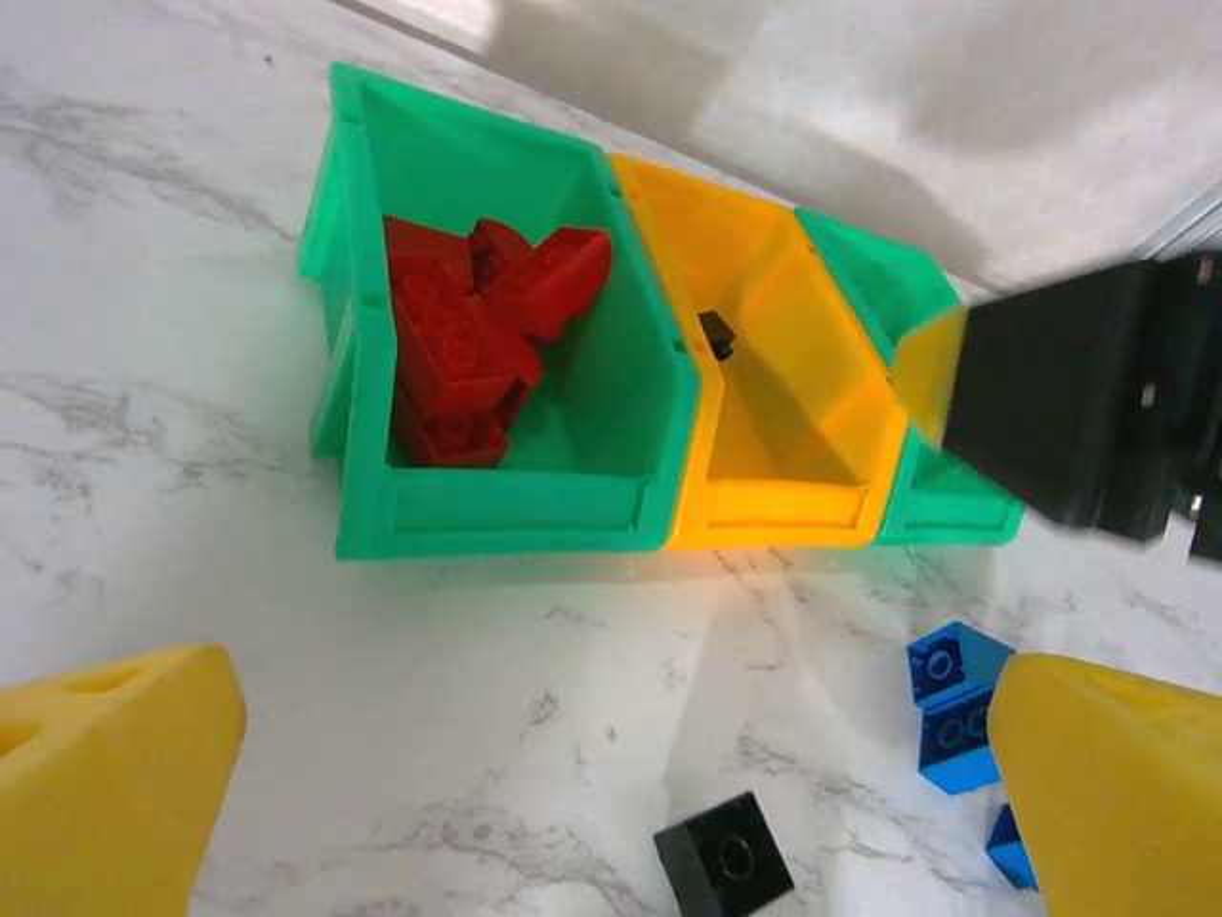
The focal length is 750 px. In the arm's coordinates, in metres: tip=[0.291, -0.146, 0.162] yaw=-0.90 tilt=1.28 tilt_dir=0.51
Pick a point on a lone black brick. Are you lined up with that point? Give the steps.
Lone black brick: pixel (726, 862)
Going straight down, the gripper lands at: (337, 894)
Gap right in the picture ≈ 0.111 m
Gap up in the picture ≈ 0.017 m
Picture right, in the arm's axes = (cos(yaw), sin(yaw)) = (cos(-0.90), sin(-0.90)) = (0.622, -0.783)
Picture up, in the arm's axes = (-sin(yaw), cos(yaw)) = (0.783, 0.622)
Move = gap right × picture right + gap up × picture up = 0.111 × (0.622, -0.783) + 0.017 × (0.783, 0.622) = (0.082, -0.076) m
Goal = tip + move = (0.291, -0.146) + (0.082, -0.076) = (0.373, -0.222) m
Length of the move = √(0.082² + (-0.076)²) = 0.112 m
Lined up (within 0.02 m)? 0.112 ≥ 0.02, so no
